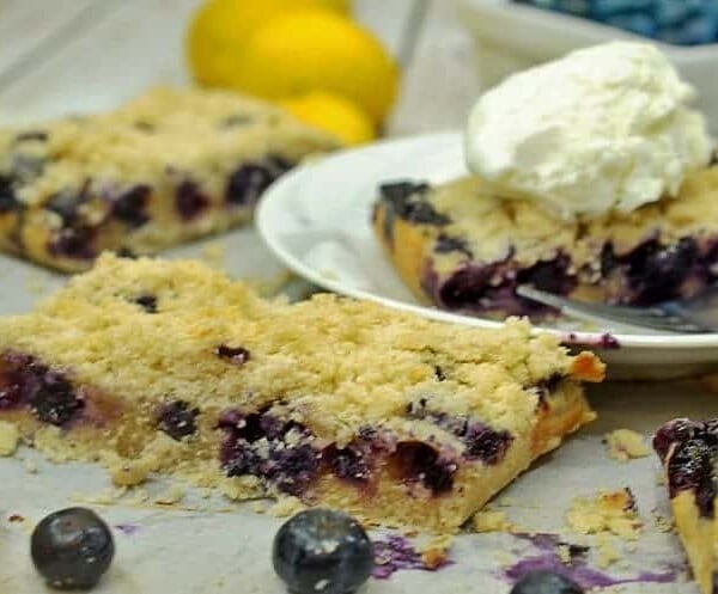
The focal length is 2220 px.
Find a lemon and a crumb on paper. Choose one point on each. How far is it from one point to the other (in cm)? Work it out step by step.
Lemon: pixel (317, 61), depth ≈ 69.6 cm
Crumb on paper: pixel (606, 515), depth ≈ 46.9 cm
Difference in the image plane ≈ 13.7 cm
Depth difference = 69.6 - 46.9 = 22.7 cm
Total distance = √(difference in the image plane² + depth difference²) = √(13.7² + 22.7²) = 26.5 cm
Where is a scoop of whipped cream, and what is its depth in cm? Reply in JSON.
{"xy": [590, 130], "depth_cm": 53.2}
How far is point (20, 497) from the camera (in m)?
0.477
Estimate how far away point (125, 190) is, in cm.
60.9
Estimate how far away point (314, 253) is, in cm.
56.5
